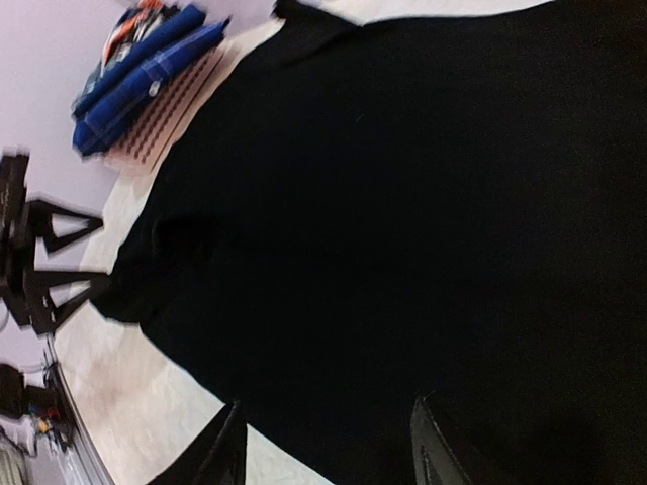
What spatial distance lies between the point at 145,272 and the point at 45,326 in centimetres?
15.0

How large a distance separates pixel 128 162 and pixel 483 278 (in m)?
0.513

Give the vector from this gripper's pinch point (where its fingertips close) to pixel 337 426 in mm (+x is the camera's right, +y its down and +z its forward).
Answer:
(6, 59, 94)

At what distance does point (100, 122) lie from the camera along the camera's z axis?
376 millimetres

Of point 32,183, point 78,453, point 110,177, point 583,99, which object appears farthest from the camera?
point 110,177

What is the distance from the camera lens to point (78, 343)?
1.499 ft

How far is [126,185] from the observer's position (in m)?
0.562

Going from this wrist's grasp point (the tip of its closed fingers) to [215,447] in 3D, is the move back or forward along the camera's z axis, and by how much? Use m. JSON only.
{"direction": "back", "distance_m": 0.026}

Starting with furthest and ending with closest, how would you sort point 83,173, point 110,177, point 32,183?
point 110,177, point 83,173, point 32,183

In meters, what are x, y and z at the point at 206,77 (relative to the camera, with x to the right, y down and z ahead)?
(-0.209, -0.289, 0.537)

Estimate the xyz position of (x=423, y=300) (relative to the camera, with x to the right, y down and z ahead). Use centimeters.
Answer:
(5.6, 3.4, 19.2)

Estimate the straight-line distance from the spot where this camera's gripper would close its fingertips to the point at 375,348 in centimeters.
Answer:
10.7

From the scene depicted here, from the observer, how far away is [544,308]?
0.496ft

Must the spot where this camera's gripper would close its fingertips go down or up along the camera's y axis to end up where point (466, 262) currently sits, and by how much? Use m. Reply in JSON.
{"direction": "up", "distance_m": 0.041}

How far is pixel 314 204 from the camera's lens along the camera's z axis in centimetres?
26.9

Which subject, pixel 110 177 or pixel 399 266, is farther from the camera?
pixel 110 177

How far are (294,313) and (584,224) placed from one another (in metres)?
0.195

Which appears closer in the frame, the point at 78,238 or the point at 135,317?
the point at 78,238

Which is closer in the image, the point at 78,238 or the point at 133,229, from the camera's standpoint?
the point at 78,238

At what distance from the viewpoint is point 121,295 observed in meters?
0.382

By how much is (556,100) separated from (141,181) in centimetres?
57.8

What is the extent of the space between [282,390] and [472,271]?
145 mm

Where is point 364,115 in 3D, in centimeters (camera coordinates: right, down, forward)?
(3.3, -10.6, 27.8)

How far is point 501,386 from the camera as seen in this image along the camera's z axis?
0.149 m

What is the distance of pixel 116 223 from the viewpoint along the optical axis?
519 millimetres

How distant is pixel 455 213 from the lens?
20.1 centimetres

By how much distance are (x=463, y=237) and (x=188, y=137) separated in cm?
40.6
